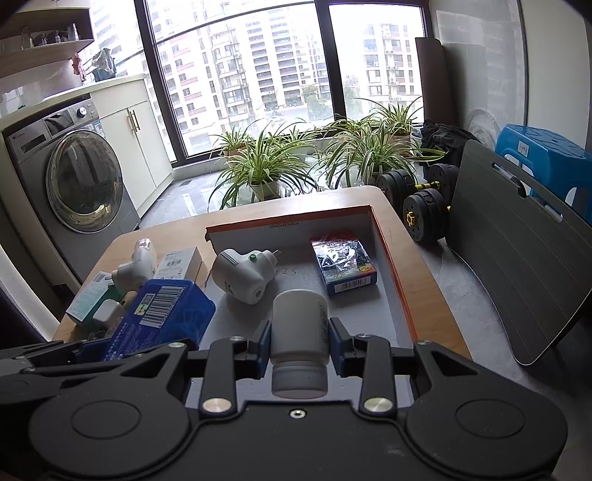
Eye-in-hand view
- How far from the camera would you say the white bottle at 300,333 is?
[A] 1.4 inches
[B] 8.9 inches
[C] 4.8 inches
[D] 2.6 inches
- C
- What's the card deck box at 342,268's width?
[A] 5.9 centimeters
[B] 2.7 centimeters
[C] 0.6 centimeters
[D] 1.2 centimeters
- A
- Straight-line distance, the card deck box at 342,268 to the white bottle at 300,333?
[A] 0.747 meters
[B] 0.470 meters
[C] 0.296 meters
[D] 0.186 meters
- D
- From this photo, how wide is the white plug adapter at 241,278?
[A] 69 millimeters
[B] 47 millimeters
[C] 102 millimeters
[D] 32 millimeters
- A
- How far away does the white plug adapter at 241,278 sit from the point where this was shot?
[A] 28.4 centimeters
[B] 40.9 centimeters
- A
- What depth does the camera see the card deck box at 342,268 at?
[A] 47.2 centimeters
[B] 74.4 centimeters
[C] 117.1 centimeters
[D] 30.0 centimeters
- D
